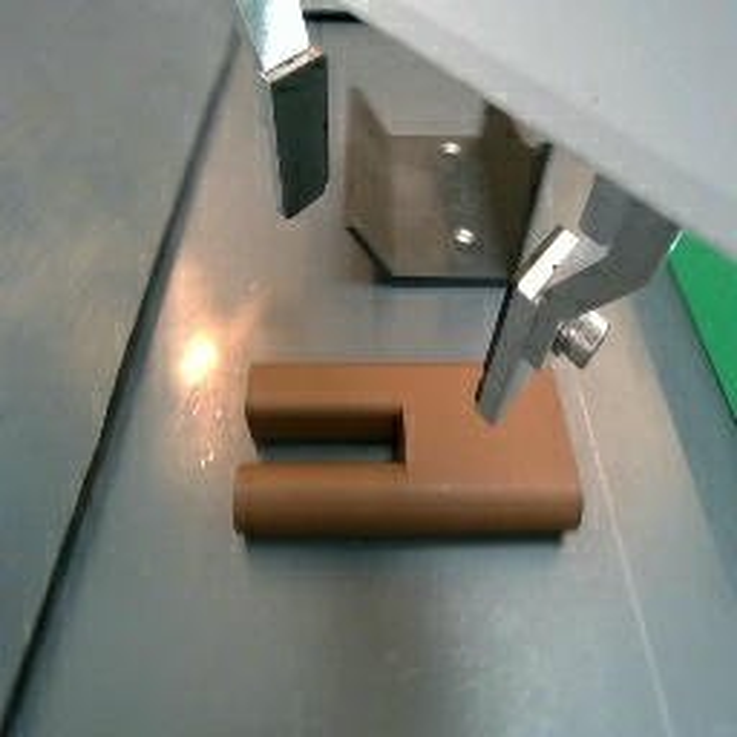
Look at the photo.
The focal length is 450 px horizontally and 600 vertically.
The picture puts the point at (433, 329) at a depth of 0.27 m.
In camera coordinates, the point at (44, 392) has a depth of 0.21 m.
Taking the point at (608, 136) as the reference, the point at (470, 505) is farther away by 0.13 m.
